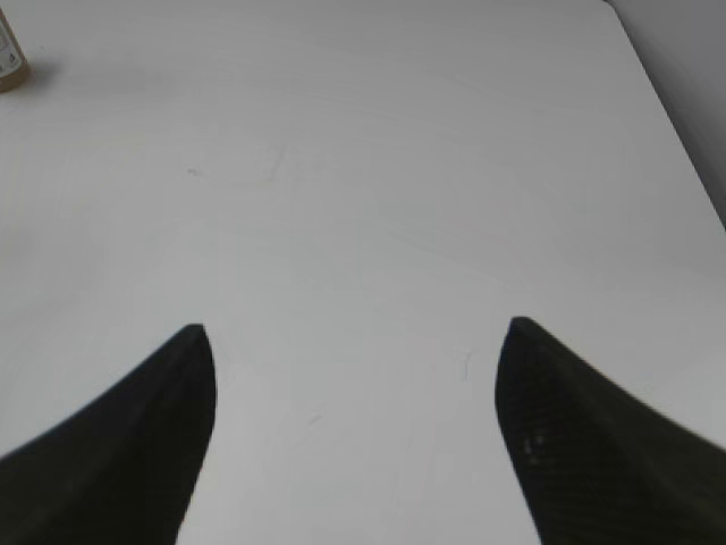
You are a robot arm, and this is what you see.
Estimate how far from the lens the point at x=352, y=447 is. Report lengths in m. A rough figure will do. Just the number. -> 0.32
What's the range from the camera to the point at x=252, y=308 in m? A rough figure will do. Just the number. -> 0.37
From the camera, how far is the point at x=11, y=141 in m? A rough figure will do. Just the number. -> 0.46
